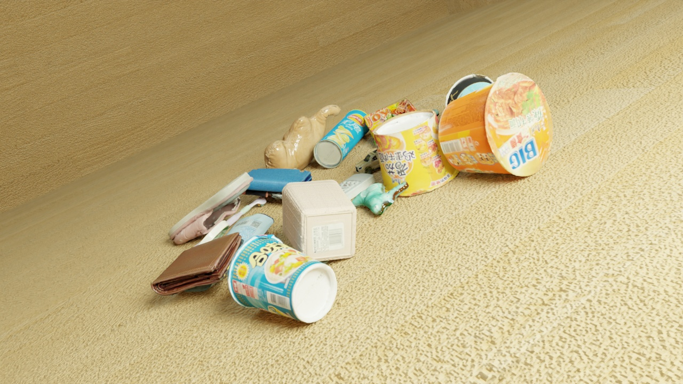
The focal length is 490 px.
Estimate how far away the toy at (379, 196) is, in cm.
80.0
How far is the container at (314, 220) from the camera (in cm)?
70.7
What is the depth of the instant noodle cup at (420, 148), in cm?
83.6
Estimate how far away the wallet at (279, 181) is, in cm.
101.4
